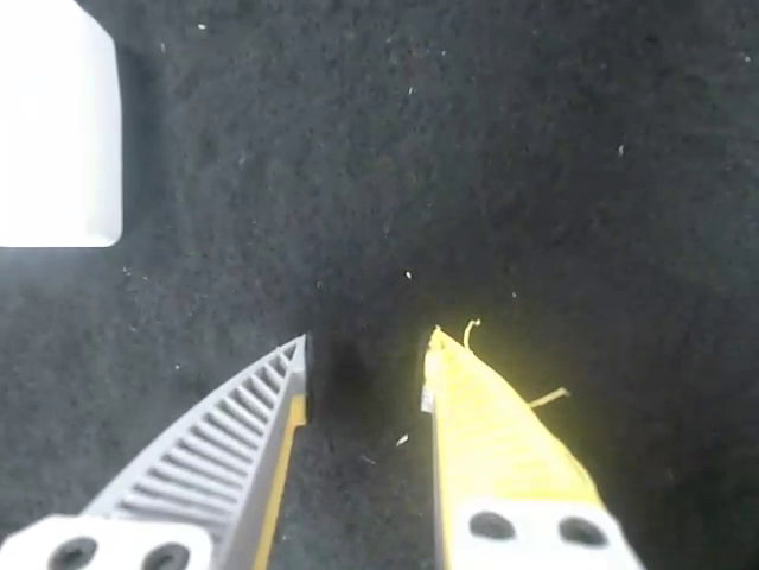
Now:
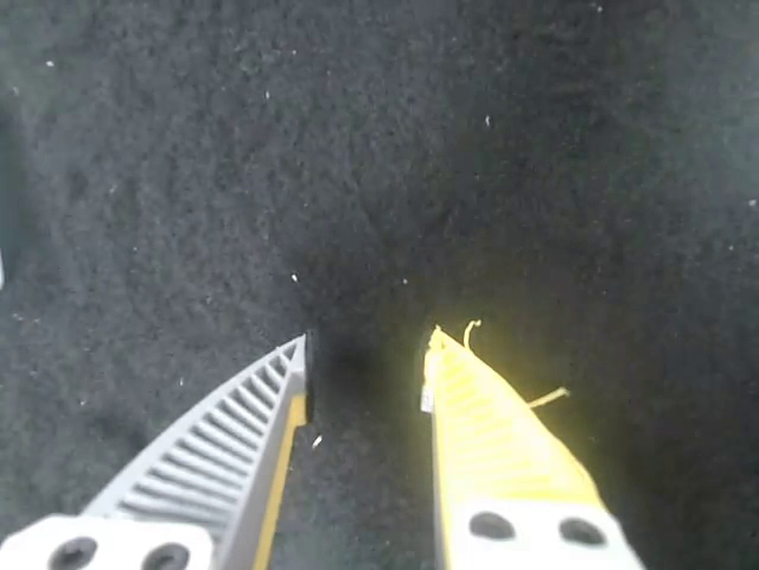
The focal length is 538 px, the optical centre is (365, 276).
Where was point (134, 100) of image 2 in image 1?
[274, 75]
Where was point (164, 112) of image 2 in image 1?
[301, 91]
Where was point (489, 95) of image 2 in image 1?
[624, 123]
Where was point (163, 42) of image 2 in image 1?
[310, 21]
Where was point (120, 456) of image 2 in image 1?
hidden
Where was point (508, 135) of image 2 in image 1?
[636, 165]
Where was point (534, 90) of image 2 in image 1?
[669, 125]
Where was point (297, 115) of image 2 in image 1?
[431, 114]
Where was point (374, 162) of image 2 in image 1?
[500, 171]
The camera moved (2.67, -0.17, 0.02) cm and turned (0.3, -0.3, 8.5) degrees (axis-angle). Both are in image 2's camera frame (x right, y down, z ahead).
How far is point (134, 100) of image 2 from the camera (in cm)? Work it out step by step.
Match in image 1: (274, 75)
Lens distortion: small
Without the rotation = (274, 75) rotated by (-0.3, 0.3, -8.5) degrees = (249, 94)
Shift in x = 249 - 134 = 115 px
Pixels from centre = 249 - 365 = -116 px
Depth = (focal length * move right - pixels from centre * move ahead) / shift = (538 * 2.67 - (-116) * 0.02) / 115 = (1436.46 - (-2.32)) / 115 = 1438.78 / 115 = 12.5 cm
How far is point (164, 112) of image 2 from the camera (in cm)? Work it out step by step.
Match in image 1: (301, 91)
Lens distortion: small
Without the rotation = (301, 91) rotated by (-0.3, 0.3, -8.5) degrees = (278, 106)
Shift in x = 278 - 164 = 114 px
Pixels from centre = 278 - 365 = -87 px
Depth = (focal length * move right - pixels from centre * move ahead) / shift = (538 * 2.67 - (-87) * 0.02) / 114 = (1436.46 - (-1.74)) / 114 = 1438.2 / 114 = 12.6 cm
